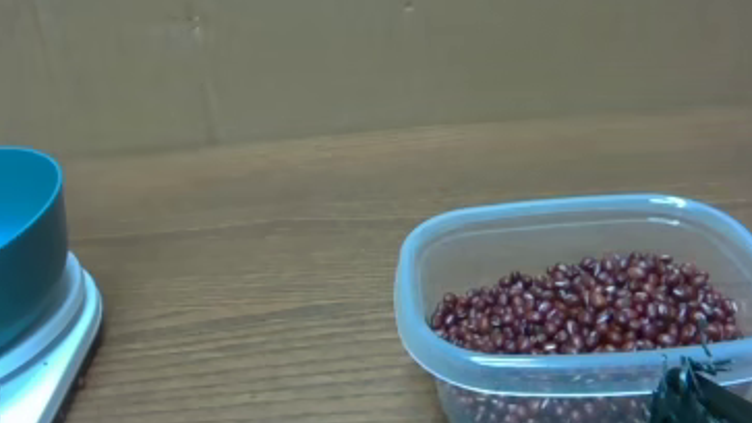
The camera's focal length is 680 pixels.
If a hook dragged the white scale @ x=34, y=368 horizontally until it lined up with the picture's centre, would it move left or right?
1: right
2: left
1
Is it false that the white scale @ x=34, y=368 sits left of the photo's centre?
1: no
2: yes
1
